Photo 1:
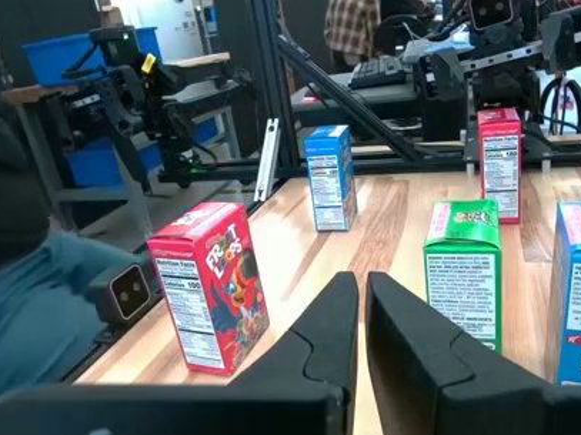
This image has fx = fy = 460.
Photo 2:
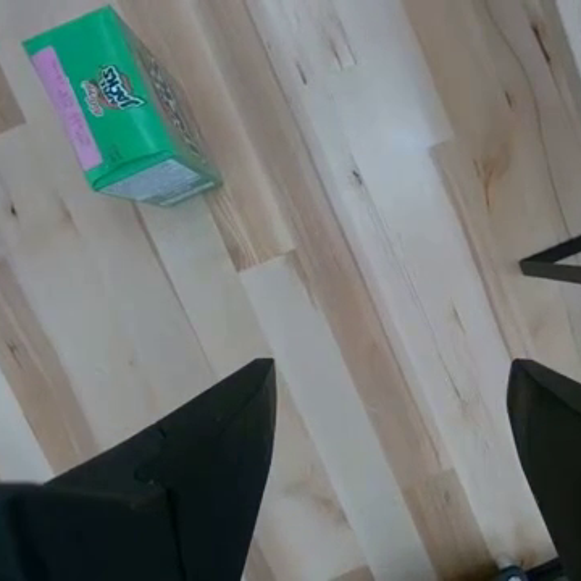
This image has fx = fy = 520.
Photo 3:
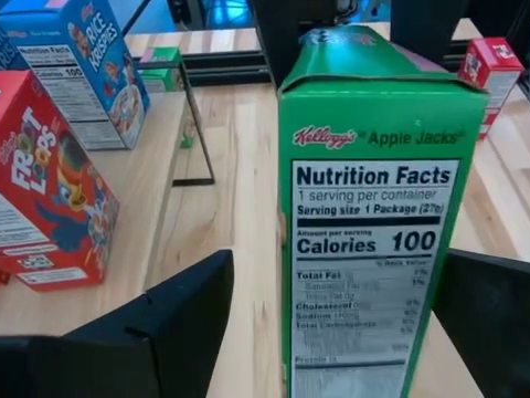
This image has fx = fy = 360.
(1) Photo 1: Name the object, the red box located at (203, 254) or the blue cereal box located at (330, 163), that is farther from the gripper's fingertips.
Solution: blue cereal box
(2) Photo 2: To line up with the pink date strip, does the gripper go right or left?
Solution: left
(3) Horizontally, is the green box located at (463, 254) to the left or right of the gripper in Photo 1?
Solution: right
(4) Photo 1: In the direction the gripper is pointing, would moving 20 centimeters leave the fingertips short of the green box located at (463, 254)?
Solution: No.
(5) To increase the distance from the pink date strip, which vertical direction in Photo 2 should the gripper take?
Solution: down
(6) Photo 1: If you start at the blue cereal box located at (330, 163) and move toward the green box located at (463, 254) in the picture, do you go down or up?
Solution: down
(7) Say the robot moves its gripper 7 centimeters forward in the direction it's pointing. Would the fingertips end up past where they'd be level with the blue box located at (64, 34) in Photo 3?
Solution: No.
